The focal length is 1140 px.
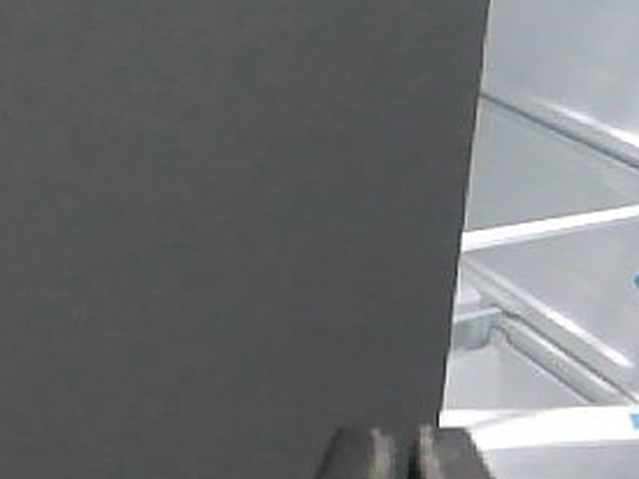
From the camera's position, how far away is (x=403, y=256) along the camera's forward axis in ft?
2.561

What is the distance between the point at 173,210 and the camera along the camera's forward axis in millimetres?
680

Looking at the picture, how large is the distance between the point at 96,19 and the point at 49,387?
214mm

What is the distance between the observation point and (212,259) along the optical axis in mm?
706

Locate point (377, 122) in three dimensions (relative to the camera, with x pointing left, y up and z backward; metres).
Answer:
(-0.037, 0.076, -0.730)

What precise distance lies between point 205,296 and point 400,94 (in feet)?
0.587

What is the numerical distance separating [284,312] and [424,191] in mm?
125

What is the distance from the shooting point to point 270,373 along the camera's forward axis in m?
0.763

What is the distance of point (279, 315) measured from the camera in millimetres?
747

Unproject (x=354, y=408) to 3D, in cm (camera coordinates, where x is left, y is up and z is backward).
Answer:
(-2.5, -11.9, -81.1)

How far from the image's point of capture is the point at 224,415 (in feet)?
2.471

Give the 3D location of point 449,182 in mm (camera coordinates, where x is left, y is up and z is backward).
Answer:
(-90, 39, -778)

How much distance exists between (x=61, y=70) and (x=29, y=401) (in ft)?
0.631

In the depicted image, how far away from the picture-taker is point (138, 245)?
0.677 meters

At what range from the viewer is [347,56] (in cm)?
70.2

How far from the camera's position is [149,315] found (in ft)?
2.285

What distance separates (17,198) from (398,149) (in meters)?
0.248
